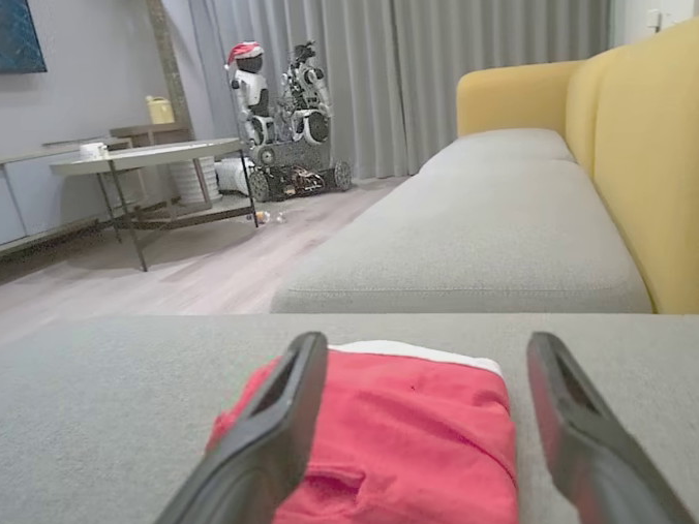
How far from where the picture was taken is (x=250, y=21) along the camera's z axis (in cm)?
402.9

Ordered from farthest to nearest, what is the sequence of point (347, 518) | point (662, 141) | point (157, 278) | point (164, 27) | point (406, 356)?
point (164, 27), point (157, 278), point (662, 141), point (406, 356), point (347, 518)

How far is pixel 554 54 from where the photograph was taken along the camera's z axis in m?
3.402

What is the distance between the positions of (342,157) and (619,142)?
316.5 centimetres

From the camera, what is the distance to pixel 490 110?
2804 mm

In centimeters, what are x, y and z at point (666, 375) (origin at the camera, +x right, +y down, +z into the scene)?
(22.9, 8.2, 33.6)

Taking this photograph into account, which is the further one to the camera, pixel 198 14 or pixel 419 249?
pixel 198 14

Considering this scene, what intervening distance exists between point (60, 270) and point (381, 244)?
2080 millimetres

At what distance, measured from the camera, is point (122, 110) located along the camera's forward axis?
3.426m

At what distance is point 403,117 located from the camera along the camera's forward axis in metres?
3.862

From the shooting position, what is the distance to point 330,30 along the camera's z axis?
3.858 metres

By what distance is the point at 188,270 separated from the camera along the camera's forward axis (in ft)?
7.233

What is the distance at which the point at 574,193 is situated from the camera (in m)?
1.083

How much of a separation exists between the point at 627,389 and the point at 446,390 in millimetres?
135

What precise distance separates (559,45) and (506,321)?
137.72 inches

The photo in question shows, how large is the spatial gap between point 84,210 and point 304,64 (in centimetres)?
171.8

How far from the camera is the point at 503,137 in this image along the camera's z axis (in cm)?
232.3

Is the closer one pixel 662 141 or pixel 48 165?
pixel 662 141

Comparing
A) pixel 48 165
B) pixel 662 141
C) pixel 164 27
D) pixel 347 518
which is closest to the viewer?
pixel 347 518

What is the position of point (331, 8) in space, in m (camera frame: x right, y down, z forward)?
(-0.113, -1.788, 3.807)

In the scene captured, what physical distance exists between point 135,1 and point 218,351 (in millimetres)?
3752

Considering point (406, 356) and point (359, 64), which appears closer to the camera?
point (406, 356)

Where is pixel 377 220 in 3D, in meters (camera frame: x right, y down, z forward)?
(0.058, -0.081, 1.017)
